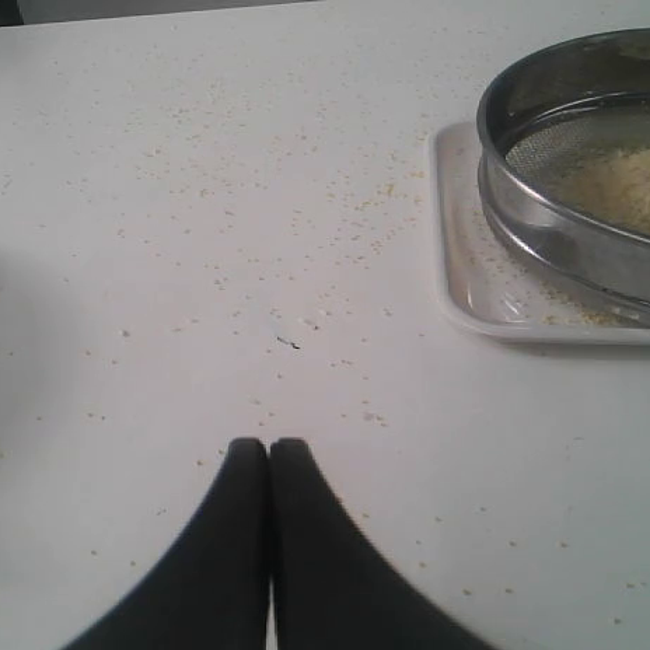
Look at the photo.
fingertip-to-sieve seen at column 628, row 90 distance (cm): 40
